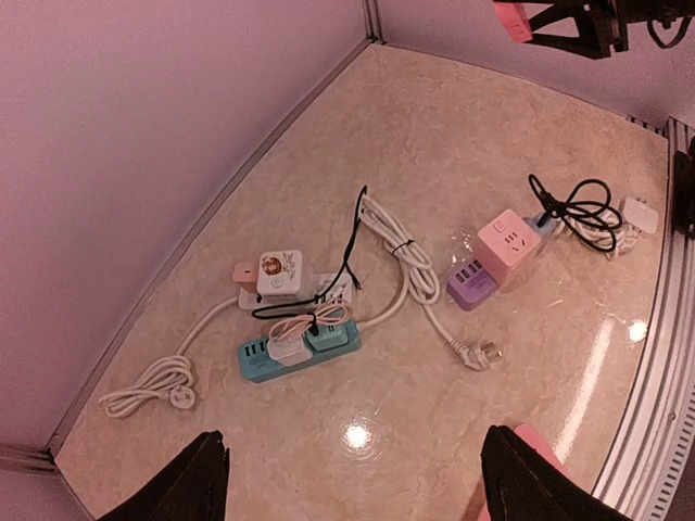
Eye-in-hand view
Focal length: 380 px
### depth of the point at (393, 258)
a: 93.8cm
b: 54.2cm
b

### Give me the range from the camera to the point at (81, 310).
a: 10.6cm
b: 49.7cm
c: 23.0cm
b

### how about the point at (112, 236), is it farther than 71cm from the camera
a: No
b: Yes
a

